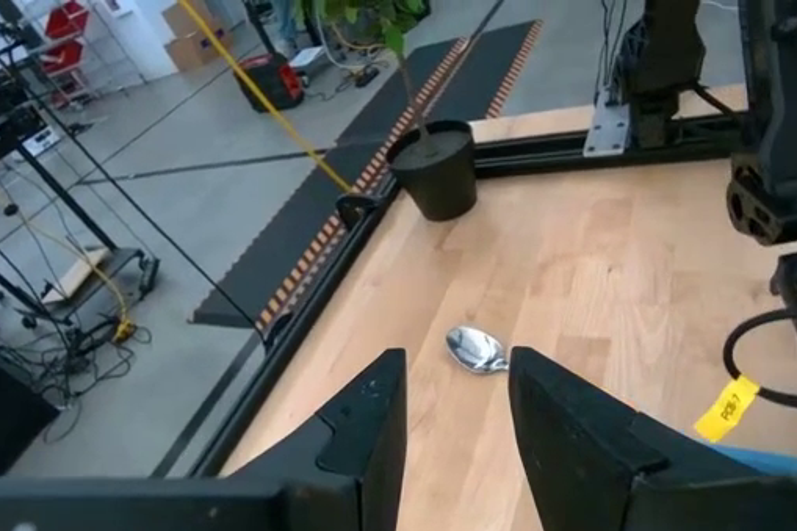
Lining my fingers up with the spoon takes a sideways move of 1.9 inches to the right.
